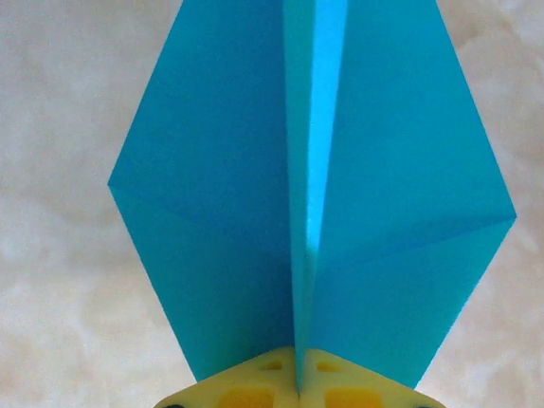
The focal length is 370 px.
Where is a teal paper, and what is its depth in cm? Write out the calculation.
Location: (270, 194)
Endpoints: (113, 193), (507, 193)
Apparent size = 507 − 113 = 394 px
Actual size ≈ 9.0 cm
Depth = focal length × actual size / apparent size = 370 × 9.0 / 394 = 8.5 cm
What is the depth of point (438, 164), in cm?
8.2
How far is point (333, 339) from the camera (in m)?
0.090
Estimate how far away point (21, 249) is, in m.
0.130
